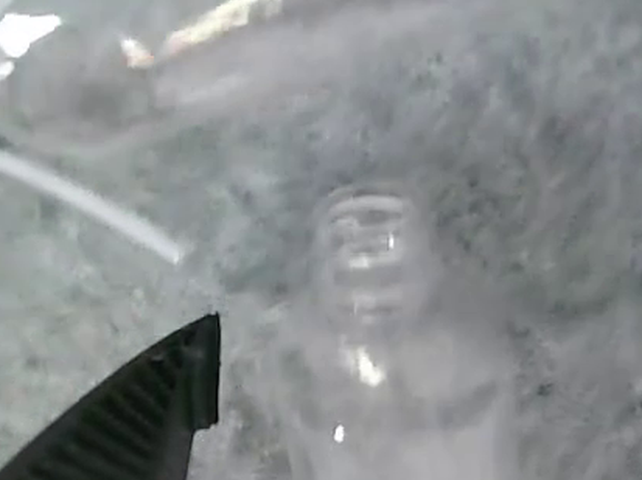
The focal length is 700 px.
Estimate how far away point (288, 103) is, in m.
0.125
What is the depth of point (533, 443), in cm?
15.9
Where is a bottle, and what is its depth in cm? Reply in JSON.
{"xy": [397, 393], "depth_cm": 15.3}
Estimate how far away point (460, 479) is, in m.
0.162
